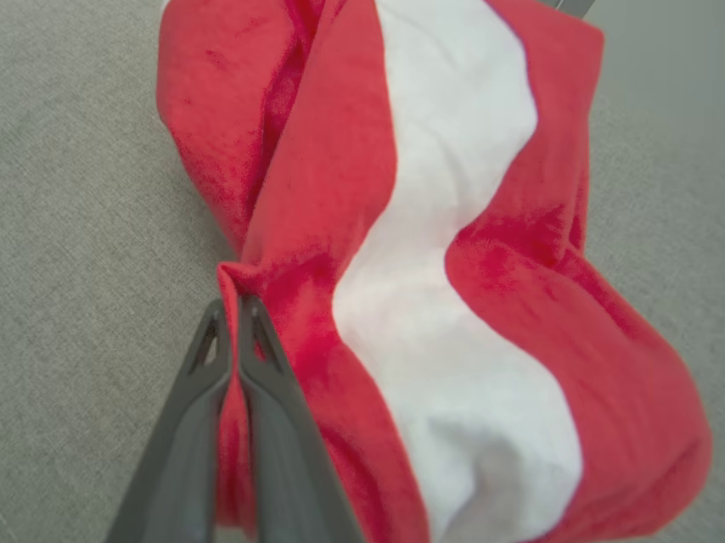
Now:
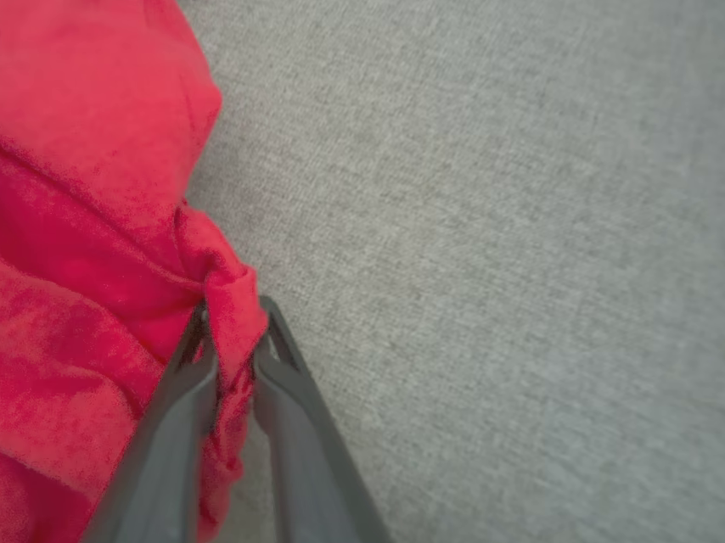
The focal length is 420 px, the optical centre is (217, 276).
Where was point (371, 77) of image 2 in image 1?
hidden
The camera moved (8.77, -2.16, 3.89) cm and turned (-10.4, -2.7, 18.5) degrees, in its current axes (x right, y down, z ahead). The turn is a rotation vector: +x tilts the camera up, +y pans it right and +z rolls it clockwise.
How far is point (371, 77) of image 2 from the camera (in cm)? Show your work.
Match in image 1: hidden, so can't triangulate
Depth ≈ 12.9 cm
